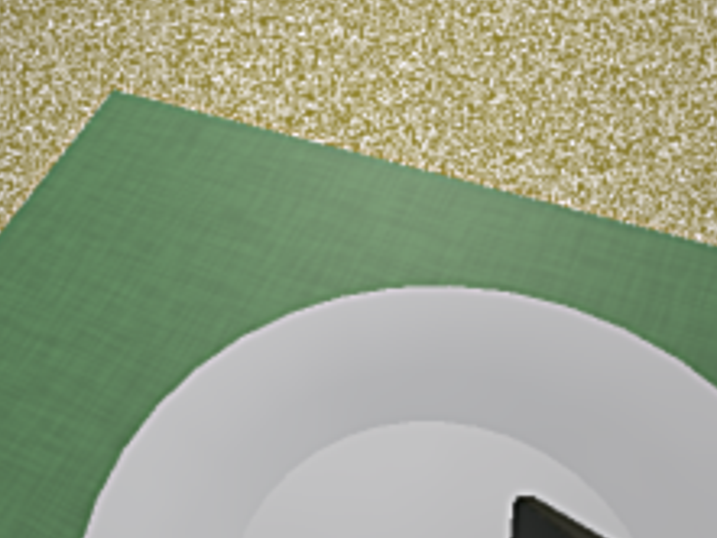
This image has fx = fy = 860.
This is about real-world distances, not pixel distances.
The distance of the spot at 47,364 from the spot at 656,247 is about 11.0 inches.
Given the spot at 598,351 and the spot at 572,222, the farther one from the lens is the spot at 572,222.
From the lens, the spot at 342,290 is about 15.9 inches away.
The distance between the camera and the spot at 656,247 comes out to 16.1 inches.
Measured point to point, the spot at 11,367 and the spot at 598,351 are 10.1 inches apart.
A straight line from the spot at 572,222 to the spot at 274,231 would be 5.4 inches long.
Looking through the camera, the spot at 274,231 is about 16.8 inches away.
